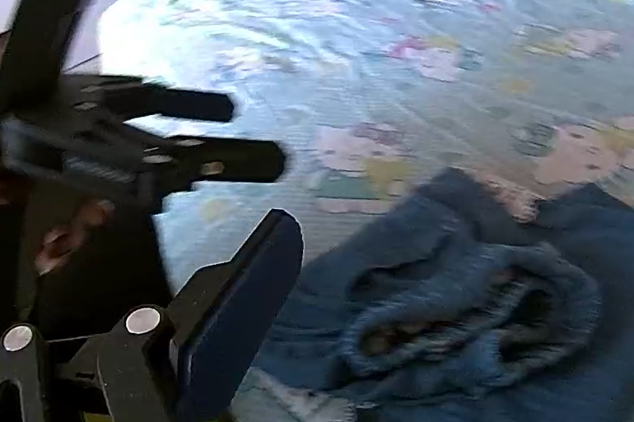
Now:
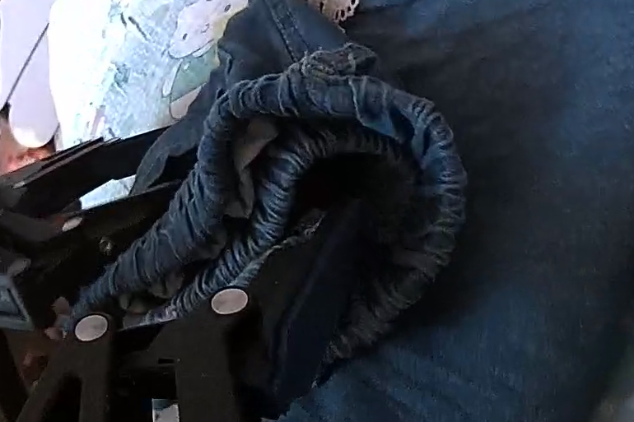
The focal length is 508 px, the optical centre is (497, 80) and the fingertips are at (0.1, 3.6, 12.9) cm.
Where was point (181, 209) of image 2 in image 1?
[452, 294]
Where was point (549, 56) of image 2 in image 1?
[632, 281]
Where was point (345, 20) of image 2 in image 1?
[520, 222]
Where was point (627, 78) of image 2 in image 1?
out of view
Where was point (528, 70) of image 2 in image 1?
[620, 283]
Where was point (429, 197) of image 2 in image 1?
[571, 322]
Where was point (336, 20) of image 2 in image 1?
[513, 219]
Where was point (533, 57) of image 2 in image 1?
[624, 279]
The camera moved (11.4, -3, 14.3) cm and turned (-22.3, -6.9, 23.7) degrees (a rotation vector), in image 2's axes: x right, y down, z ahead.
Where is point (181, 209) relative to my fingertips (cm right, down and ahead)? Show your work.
Match in image 1: (452, 294)
Lens distortion: too large to triangulate
Estimated depth: about 11.0 cm
Right of the camera: about -8.2 cm
Down from the camera: about 3.4 cm
Offset = (right, down, depth) - fingertips = (-8.2, 3.4, 11.0) - (0.1, 3.6, 12.9) = (-8.3, -0.2, -1.9) cm
If I closed now, would that point be between the fingertips? no
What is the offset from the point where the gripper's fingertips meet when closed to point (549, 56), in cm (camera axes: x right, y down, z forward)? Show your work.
Match in image 1: (632, 281)
Lens distortion: too large to triangulate
Estimated depth: about 12.9 cm
Right of the camera = (x - centre x) * depth / focal length = (549 - 497) * 12.9 / 508 = 1.3 cm
Down from the camera = (y - centre y) * depth / focal length = (56 - 80) * 12.9 / 508 = -0.6 cm
Offset = (right, down, depth) - fingertips = (1.3, -0.6, 12.9) - (0.1, 3.6, 12.9) = (1.2, -4.2, 0.0) cm
If I closed now, would that point be between the fingertips? no
